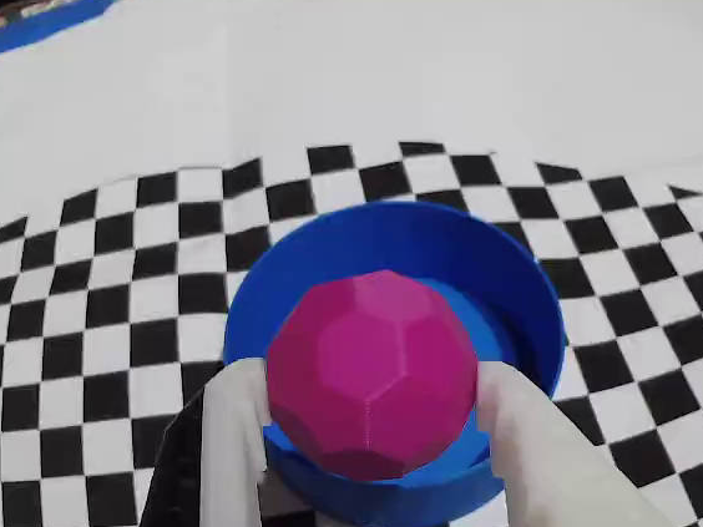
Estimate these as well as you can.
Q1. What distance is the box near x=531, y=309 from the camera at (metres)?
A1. 0.22 metres

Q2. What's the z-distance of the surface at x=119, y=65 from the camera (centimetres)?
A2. 37 centimetres

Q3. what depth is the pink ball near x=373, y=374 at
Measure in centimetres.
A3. 11 centimetres

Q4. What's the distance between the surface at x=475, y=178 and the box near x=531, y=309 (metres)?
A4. 0.09 metres

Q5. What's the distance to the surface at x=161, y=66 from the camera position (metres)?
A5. 0.36 metres

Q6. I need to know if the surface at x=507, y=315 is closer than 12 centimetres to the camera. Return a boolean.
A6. false

